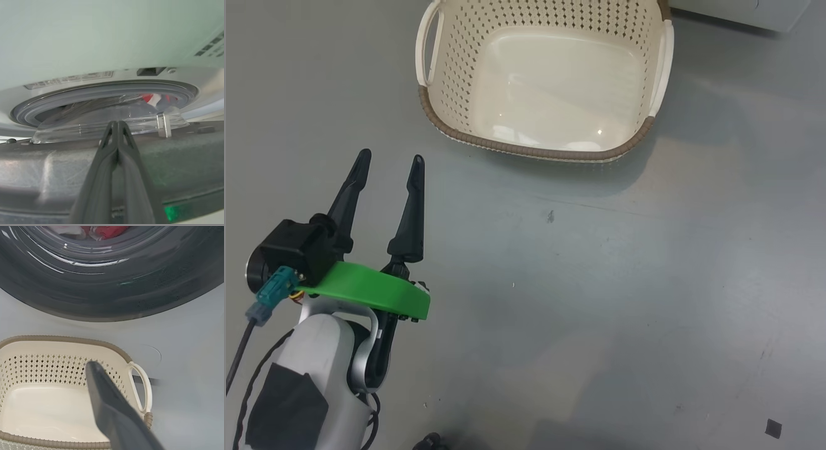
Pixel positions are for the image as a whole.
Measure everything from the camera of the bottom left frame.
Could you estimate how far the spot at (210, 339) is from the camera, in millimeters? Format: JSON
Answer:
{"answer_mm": 869}
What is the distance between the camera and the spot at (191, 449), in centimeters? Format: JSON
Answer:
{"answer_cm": 52.4}
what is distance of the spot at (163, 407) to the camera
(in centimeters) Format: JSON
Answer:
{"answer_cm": 58.6}
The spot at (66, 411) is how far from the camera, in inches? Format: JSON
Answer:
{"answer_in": 19.1}
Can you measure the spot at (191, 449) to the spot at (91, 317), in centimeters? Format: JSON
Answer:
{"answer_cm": 36.1}
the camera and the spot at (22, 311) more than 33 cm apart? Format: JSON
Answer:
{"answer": true}
